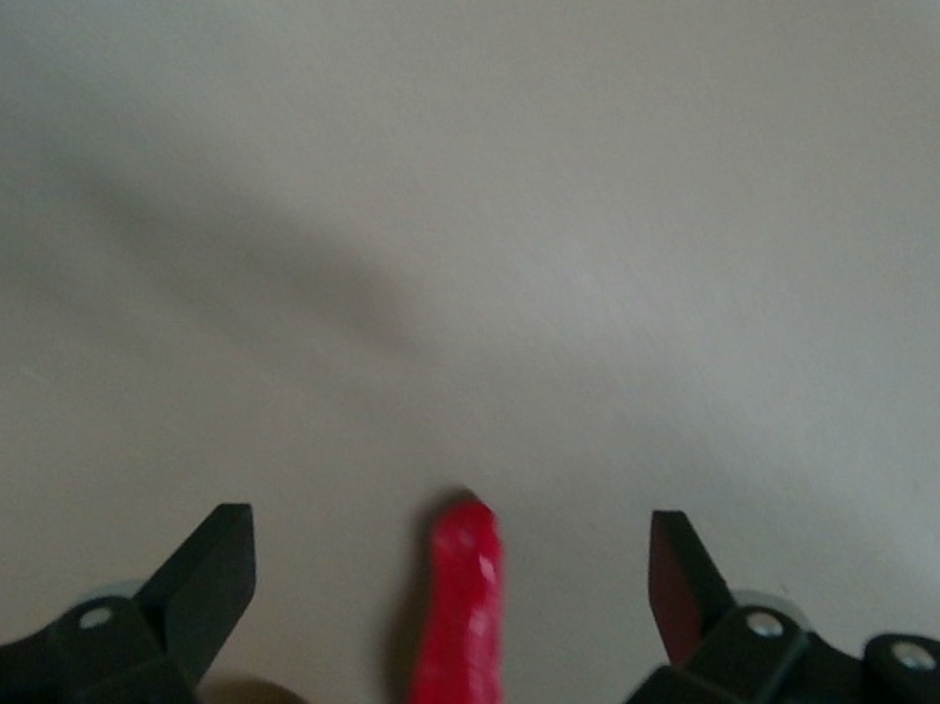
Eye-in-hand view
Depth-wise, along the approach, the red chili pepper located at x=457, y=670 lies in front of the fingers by 8.7 centimetres.
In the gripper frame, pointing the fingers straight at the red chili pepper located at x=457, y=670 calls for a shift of 0.4 centimetres left and 9.1 centimetres down.
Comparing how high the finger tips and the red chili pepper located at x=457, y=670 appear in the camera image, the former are higher.
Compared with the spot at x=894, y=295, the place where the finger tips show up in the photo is lower.
